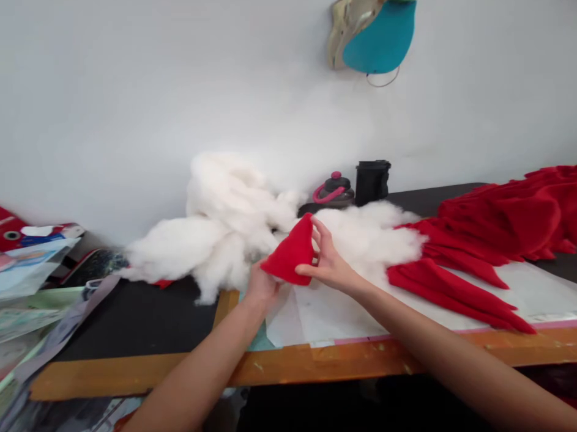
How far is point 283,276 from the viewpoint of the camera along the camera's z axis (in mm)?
305

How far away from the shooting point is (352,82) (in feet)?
1.698

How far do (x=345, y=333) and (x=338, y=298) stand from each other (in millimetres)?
68

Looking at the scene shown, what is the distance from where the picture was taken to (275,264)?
1.027 ft

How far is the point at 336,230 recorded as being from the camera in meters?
0.382

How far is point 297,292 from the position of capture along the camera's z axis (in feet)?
1.262

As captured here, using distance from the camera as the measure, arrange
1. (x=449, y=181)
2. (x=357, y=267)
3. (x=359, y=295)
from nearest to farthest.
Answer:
(x=359, y=295) < (x=357, y=267) < (x=449, y=181)

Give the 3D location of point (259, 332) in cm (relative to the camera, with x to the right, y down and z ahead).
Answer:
(-4.9, 26.1, 32.2)

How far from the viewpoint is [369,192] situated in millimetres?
625

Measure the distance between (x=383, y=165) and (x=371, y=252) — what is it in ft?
1.128

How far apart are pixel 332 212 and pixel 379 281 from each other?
187 mm

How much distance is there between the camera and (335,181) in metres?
0.652

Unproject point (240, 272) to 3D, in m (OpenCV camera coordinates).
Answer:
(-0.101, 0.156, 0.390)

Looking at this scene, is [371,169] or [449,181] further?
[449,181]

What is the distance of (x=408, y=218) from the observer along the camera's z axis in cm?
57.2

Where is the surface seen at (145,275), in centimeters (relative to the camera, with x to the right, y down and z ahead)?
(-32.0, 17.7, 39.8)

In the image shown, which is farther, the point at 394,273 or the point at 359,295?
the point at 394,273

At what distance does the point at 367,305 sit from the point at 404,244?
193mm

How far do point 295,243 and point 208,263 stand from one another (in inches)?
8.12

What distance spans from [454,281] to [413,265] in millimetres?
63

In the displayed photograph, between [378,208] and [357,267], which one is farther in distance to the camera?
[378,208]

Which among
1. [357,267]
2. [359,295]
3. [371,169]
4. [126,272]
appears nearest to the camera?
[359,295]

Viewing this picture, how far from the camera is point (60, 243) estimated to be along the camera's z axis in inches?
24.10
